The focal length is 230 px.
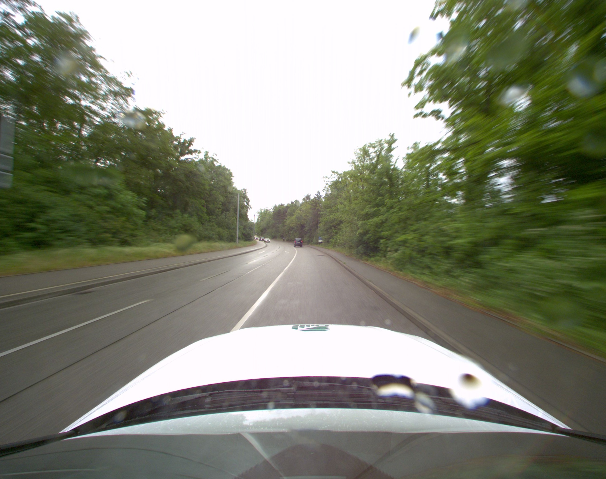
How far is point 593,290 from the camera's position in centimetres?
319

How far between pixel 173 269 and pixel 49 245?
5388mm

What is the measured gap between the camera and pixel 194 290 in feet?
22.7

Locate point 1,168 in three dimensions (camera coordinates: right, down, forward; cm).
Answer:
(-955, -213, 708)

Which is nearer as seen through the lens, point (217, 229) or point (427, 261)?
point (427, 261)

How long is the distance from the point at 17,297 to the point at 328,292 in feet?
25.5

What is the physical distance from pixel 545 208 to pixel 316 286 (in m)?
5.85

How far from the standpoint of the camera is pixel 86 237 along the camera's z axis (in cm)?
1241

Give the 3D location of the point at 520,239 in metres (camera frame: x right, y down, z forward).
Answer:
(5.49, 0.05, 5.85)

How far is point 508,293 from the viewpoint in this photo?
14.9ft

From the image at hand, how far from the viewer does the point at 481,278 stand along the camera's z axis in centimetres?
570

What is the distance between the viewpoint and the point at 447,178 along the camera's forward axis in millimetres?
13958

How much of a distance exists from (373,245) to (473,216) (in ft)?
26.4

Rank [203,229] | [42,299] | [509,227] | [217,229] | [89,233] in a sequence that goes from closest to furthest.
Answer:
[509,227]
[42,299]
[89,233]
[203,229]
[217,229]

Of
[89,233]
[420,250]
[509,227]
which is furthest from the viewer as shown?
[89,233]

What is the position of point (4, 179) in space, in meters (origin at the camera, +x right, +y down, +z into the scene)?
(-9.39, -1.80, 7.03)

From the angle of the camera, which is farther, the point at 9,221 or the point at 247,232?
the point at 247,232

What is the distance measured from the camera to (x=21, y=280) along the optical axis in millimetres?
7149

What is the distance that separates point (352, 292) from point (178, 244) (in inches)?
764

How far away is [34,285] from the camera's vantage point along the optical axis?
6745 millimetres

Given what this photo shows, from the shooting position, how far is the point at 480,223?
660cm

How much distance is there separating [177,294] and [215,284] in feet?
4.65

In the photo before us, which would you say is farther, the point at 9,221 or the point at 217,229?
the point at 217,229
